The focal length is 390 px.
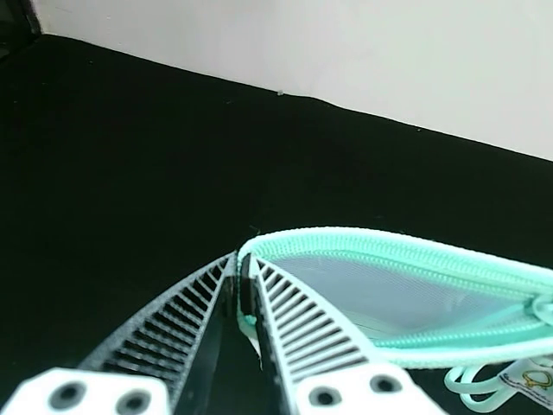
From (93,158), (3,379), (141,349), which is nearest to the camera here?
(141,349)

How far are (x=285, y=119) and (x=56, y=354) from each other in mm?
353

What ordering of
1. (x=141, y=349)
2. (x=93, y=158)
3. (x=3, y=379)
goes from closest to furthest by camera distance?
(x=141, y=349) → (x=3, y=379) → (x=93, y=158)

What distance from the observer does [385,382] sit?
8.0cm

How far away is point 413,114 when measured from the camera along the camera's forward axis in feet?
1.66

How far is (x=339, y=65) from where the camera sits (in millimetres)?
479

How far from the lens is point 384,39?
438mm

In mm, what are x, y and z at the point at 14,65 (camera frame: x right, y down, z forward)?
(-379, -208, 563)

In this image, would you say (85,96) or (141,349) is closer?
(141,349)

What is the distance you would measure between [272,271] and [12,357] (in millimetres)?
293

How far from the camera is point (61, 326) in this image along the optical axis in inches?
12.83

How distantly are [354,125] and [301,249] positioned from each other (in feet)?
1.22

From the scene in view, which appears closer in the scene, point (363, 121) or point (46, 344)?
point (46, 344)

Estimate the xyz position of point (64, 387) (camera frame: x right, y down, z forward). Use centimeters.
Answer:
(-4.0, 3.4, 7.4)

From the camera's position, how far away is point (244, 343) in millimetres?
320

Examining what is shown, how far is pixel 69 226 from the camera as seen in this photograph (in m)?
0.39

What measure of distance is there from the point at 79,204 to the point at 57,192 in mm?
31

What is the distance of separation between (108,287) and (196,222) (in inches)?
3.94

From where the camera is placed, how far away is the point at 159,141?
46.9 cm

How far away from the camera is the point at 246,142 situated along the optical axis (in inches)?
18.66

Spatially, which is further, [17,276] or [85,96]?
[85,96]

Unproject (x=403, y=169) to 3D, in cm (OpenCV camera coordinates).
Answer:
(14.6, -4.7, 45.0)

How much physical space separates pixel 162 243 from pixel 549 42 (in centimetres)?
43.3
